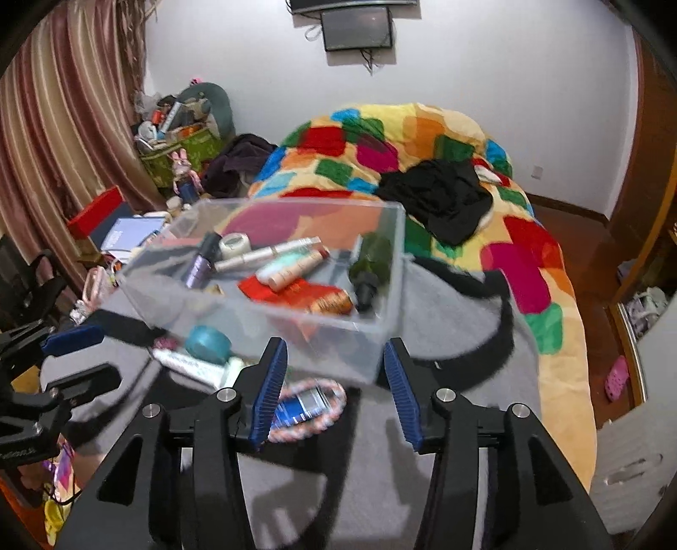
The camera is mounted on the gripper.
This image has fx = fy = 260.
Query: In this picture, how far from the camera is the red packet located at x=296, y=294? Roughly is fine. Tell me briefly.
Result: 24cm from the camera.
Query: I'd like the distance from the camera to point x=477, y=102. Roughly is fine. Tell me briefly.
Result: Estimated at 115cm.
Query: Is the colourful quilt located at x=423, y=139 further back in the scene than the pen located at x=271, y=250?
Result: yes
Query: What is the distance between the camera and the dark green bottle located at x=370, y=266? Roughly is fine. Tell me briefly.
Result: I'd say 24cm.
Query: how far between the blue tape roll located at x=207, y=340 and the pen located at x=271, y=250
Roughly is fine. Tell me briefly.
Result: Roughly 14cm.
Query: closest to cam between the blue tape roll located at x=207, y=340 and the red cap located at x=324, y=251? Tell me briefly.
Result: The blue tape roll is closer to the camera.
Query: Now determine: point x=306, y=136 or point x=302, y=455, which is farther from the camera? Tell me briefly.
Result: point x=306, y=136
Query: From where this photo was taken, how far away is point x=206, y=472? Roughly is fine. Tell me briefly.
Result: Around 4cm.
